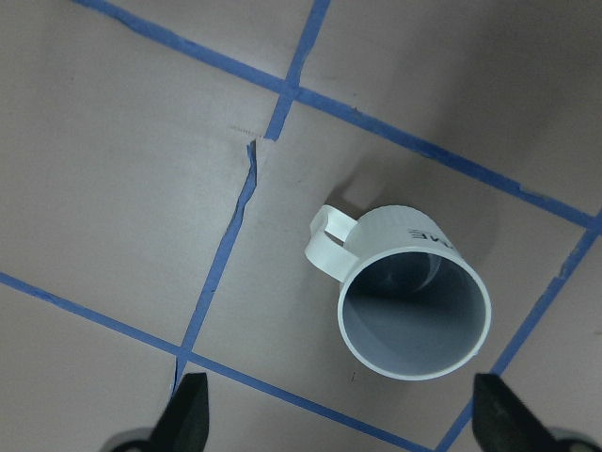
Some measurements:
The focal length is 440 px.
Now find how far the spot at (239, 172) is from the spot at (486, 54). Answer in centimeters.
18.5 cm

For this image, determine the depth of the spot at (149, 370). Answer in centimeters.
38.0 cm

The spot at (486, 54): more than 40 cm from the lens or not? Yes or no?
No

